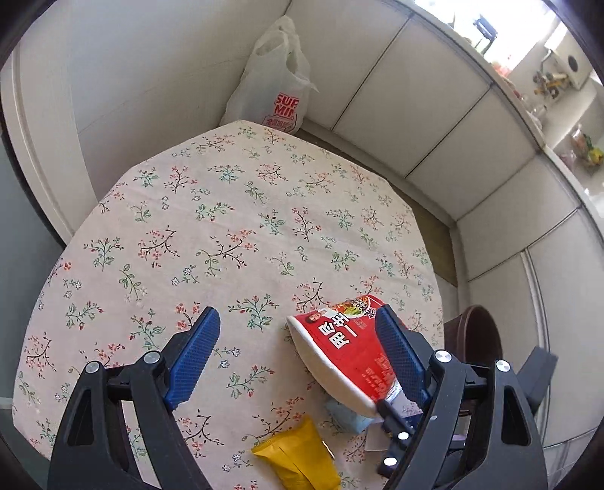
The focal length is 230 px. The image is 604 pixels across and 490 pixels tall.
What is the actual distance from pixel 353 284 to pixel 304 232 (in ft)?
0.344

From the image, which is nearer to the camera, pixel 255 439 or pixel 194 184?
pixel 255 439

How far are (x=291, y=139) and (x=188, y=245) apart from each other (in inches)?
12.50

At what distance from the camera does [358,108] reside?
2.558 feet

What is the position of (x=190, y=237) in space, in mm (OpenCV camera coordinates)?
(-132, -15, 263)

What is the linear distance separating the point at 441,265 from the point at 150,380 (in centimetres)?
110.9

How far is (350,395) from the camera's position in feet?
0.573

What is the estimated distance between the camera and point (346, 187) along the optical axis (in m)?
0.437

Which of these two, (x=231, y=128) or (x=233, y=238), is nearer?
(x=233, y=238)

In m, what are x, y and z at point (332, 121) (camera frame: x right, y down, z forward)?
(0.144, -0.538, 0.865)

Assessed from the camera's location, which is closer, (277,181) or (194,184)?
(194,184)

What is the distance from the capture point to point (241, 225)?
0.301 meters

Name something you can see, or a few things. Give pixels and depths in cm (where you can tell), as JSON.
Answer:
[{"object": "yellow wrapper", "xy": [302, 460]}, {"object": "bin", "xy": [475, 339], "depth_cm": 45.6}, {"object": "white plastic shopping bag", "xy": [275, 94], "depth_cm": 63.4}, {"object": "red cup", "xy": [339, 354], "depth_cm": 19.4}]

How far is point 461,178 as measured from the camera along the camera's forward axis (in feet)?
2.771

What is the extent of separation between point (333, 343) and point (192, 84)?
2.108 feet

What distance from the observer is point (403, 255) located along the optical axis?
41.1 centimetres

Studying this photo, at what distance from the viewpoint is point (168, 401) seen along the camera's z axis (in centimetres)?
5.7

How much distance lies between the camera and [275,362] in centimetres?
23.4
